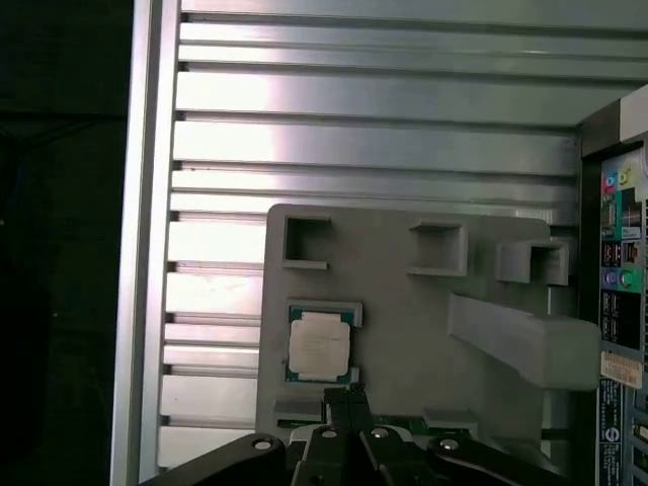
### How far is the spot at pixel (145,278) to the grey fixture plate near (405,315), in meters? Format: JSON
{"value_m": 0.204}

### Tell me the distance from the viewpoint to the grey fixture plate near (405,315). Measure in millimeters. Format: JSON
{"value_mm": 304}

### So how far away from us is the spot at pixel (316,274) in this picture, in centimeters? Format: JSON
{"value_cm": 30.5}

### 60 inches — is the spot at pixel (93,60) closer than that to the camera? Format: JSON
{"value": true}

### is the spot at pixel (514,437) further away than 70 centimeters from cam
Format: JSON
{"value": false}

